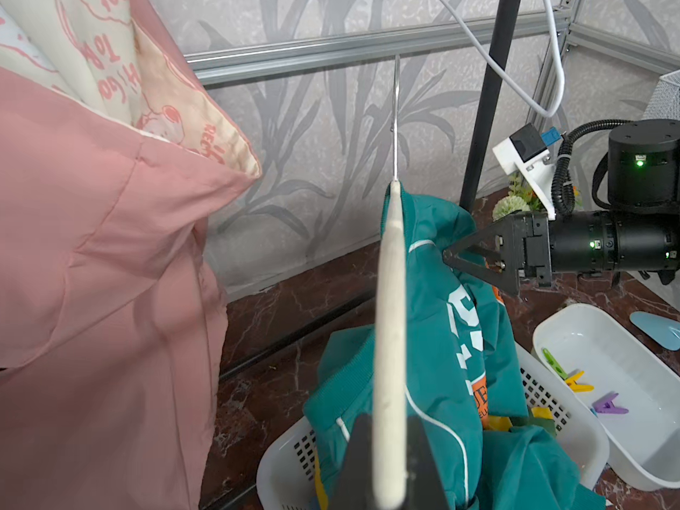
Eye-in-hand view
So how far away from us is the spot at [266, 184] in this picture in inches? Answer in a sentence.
The spot at [266, 184] appears at a camera distance of 26 in.
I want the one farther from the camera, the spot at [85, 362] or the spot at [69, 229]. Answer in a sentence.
Between the spot at [85, 362] and the spot at [69, 229], the object deeper in the scene is the spot at [85, 362].
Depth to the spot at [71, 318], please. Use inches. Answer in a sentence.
Along the camera's viewing axis, the spot at [71, 318] is 9 in out.
